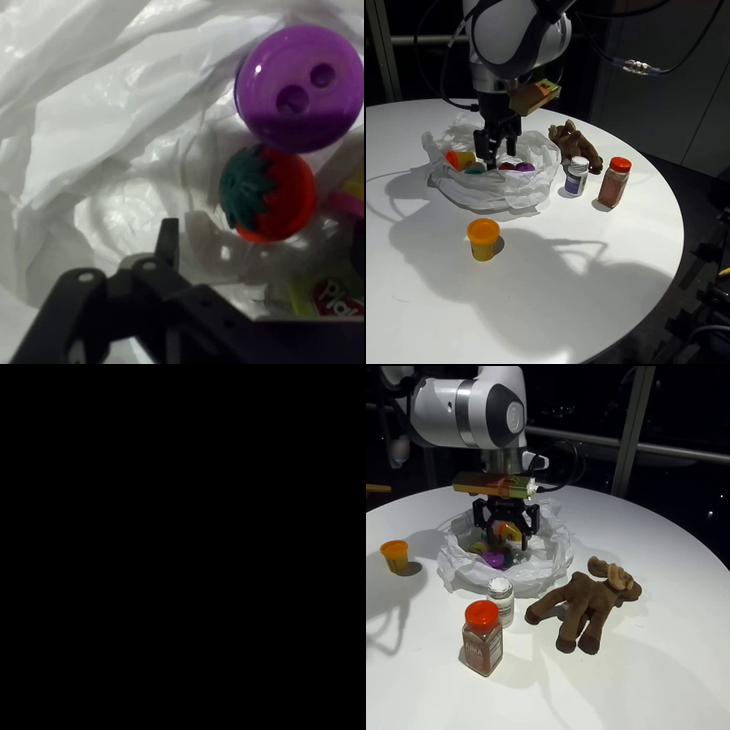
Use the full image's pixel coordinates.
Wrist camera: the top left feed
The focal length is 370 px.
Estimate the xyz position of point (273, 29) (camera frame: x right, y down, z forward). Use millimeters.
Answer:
(39, -66, 158)

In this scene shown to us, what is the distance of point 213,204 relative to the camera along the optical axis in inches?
7.68

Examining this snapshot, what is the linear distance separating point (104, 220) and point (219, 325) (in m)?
0.135

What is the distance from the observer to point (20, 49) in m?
0.143

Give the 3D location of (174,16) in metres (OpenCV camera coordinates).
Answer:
(-0.003, -0.067, 0.151)

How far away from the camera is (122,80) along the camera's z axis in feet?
0.509

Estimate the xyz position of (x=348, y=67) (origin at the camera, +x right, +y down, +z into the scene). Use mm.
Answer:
(57, -39, 125)

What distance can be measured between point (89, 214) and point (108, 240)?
18mm

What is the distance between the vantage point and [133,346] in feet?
0.729

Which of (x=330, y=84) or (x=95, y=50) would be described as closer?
(x=330, y=84)

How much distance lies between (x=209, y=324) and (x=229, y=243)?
0.117m

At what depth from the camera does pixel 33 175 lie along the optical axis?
173 millimetres

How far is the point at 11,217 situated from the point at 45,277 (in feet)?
0.206

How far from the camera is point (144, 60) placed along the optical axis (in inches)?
6.11

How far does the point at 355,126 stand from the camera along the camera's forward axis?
18.0 centimetres

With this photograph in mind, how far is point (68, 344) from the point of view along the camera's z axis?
86 mm

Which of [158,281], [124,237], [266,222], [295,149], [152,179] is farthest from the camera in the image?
[124,237]

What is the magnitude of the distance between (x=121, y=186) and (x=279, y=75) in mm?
107

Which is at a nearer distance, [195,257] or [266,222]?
[266,222]

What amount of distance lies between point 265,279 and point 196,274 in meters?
0.037

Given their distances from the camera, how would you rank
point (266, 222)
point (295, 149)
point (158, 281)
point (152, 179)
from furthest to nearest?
point (152, 179) → point (266, 222) → point (295, 149) → point (158, 281)

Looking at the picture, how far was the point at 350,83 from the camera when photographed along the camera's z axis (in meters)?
0.127

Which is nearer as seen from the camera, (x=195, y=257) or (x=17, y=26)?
(x=17, y=26)
